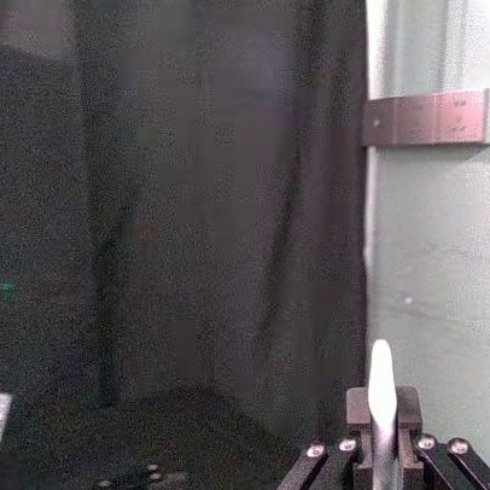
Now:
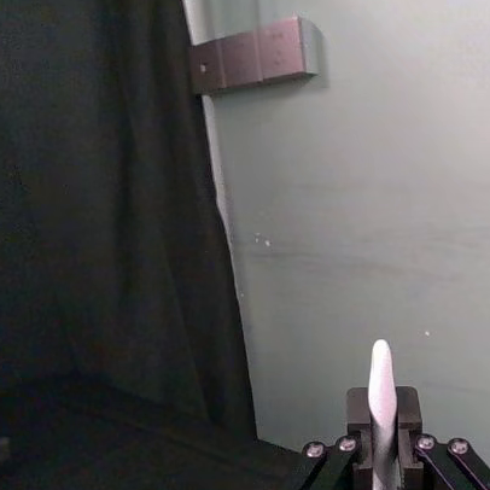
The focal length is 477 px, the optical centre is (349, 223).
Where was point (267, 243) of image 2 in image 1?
[407, 300]
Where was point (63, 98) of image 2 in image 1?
[250, 138]
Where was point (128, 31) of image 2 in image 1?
[315, 83]
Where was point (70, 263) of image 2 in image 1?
[227, 287]
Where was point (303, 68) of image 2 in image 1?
[482, 137]
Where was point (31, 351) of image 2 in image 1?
[181, 362]
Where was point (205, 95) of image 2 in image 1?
[372, 148]
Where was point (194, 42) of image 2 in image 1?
[371, 98]
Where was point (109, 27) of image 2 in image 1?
[299, 77]
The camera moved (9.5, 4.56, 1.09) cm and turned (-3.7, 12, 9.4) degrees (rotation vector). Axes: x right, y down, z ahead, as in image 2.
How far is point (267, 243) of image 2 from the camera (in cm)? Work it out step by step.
Same point in image 1: (407, 300)
Lens distortion: small
Corrected for the turn = (407, 300) rotated by (3.7, -12, -9.4) degrees = (316, 266)
Shift in x = 316 − 267 = 49 px
Pixels from centre = 316 − 349 = -33 px
Depth = (focal length × move right − pixels from centre × move ahead) / shift = (477 × 9.5 − (-33) × 1.09) / 49 = (4531.5 − (-35.97)) / 49 = 4567.47 / 49 = 93.2 cm
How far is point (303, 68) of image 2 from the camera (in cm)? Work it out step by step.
Same point in image 1: (482, 137)
Lens distortion: small
Corrected for the turn = (482, 137) rotated by (3.7, -12, -9.4) degrees = (363, 96)
Shift in x = 363 − 303 = 60 px
Pixels from centre = 363 − 349 = 14 px
Depth = (focal length × move right − pixels from centre × move ahead) / shift = (477 × 9.5 − 14 × 1.09) / 60 = (4531.5 − 15.26) / 60 = 4516.24 / 60 = 75.3 cm
